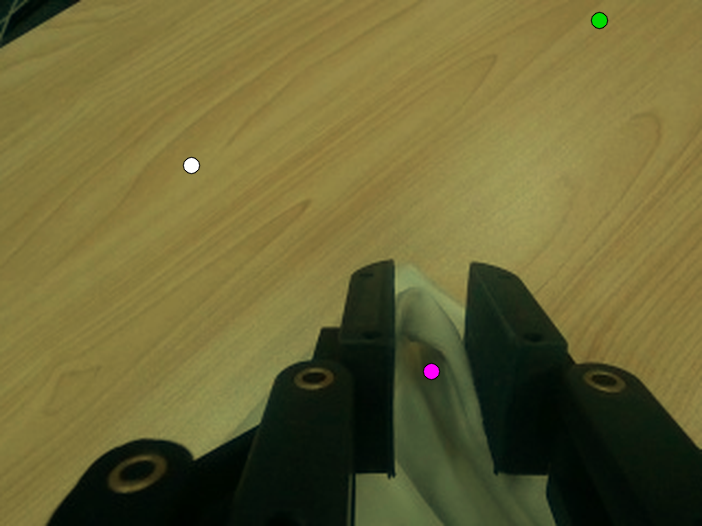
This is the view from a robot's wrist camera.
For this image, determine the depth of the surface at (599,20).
Around 7.4 inches.
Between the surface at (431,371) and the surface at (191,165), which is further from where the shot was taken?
The surface at (191,165).
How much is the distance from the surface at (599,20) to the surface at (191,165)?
Around 7.0 inches.
